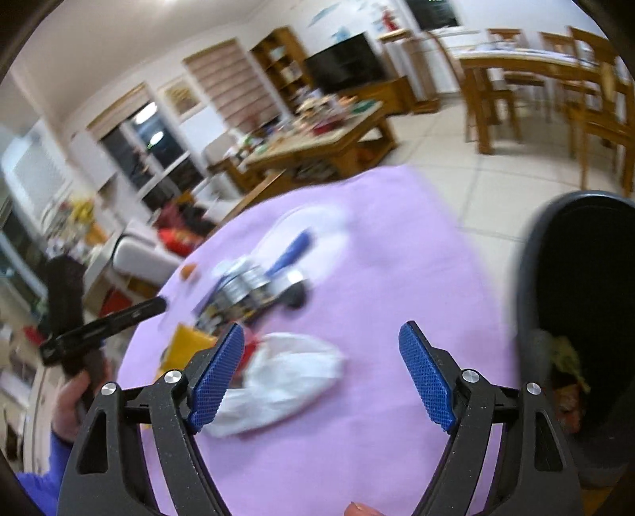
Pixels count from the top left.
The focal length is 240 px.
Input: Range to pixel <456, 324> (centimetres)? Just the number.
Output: 15.8
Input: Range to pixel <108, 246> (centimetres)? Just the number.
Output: 112.6
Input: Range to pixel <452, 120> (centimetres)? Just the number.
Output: 198.9
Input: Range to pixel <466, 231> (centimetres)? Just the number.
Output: 111.2
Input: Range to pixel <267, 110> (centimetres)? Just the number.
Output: 360.5
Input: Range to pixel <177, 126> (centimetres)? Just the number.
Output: 276.3
